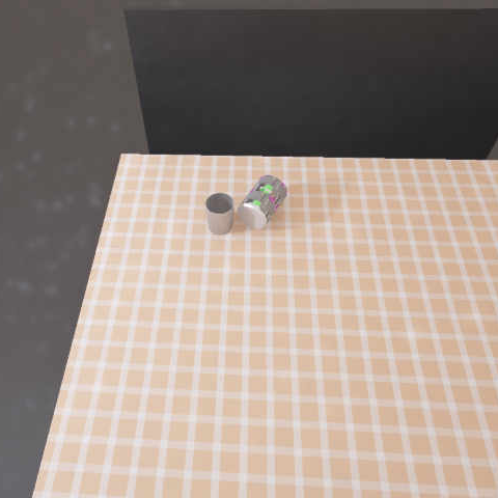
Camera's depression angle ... 53 degrees
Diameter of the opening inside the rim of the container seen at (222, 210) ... 6.1 cm
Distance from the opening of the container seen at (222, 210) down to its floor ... 7.1 cm
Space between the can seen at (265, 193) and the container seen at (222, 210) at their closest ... 1.0 cm
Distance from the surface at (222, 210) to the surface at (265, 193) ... 10.7 cm
